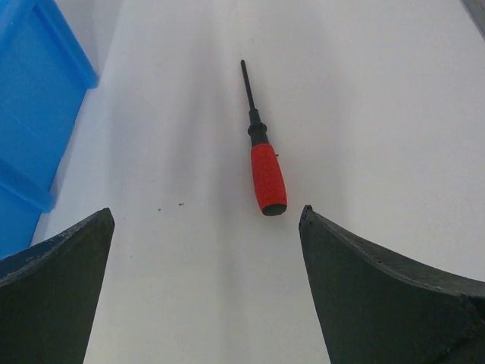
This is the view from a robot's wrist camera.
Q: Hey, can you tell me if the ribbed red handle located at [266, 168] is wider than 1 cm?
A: yep
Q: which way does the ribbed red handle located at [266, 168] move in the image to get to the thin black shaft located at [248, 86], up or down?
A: up
